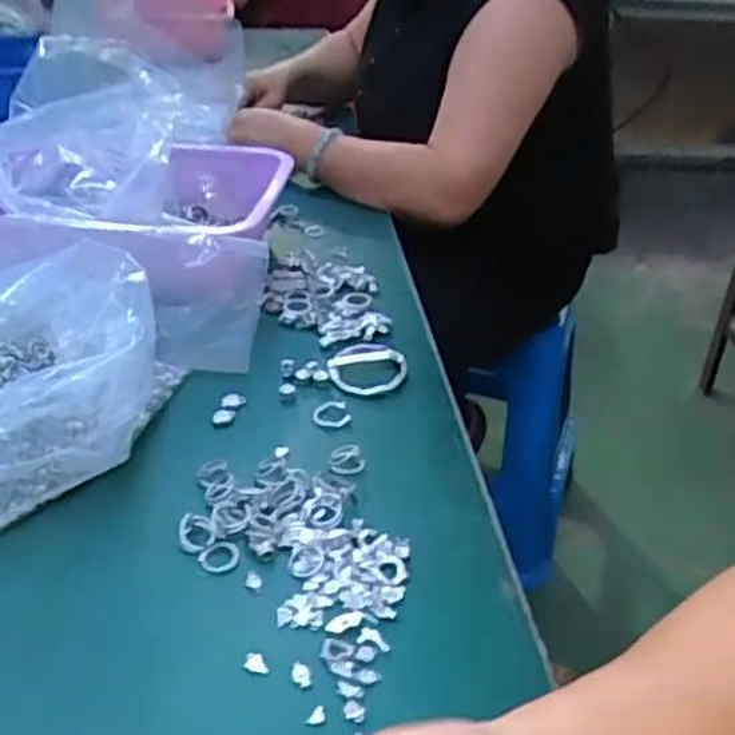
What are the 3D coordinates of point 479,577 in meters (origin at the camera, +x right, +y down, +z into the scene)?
(0.062, 0.117, 0.437)

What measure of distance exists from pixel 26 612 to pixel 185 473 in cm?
13.3

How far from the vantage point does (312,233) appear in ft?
2.677

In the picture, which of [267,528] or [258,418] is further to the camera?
[258,418]

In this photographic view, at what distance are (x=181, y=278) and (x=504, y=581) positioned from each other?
326mm

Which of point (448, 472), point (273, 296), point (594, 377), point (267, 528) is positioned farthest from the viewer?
point (594, 377)

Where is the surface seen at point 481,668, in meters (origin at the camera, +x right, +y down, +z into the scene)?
(0.057, 0.150, 0.390)

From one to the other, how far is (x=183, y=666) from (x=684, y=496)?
1.523 metres

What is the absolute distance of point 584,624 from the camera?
1.232 m

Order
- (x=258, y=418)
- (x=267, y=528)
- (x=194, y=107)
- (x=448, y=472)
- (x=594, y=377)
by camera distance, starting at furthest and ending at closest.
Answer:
(x=594, y=377) → (x=194, y=107) → (x=258, y=418) → (x=448, y=472) → (x=267, y=528)

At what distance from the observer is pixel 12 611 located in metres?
0.398

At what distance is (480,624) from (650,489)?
4.606 ft

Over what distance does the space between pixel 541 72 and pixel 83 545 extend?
61.1 centimetres

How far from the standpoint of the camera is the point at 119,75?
2.994 feet

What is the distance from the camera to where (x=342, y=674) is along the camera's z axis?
38.6 centimetres

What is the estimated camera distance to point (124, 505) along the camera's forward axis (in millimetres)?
472

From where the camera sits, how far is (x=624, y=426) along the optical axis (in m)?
1.739

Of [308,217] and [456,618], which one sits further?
[308,217]

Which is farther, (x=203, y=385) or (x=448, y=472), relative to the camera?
(x=203, y=385)

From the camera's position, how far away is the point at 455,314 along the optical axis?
0.986 metres

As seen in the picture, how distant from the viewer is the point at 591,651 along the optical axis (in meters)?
1.204

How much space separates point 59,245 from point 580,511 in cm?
103.8

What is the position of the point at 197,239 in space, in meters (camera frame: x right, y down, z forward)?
(-0.118, -0.088, 0.545)
